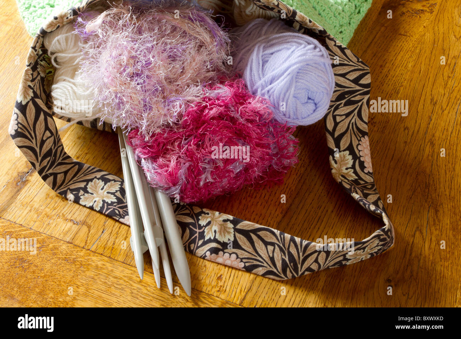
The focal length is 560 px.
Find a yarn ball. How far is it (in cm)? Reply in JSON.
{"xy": [218, 146], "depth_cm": 44.4}
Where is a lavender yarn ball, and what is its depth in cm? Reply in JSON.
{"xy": [284, 70], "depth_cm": 44.8}
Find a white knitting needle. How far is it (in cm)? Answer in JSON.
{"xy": [132, 208], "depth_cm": 46.2}
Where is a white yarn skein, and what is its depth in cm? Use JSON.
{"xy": [69, 77], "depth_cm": 46.6}
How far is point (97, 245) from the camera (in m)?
0.47
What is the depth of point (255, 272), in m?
0.46
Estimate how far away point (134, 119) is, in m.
0.45
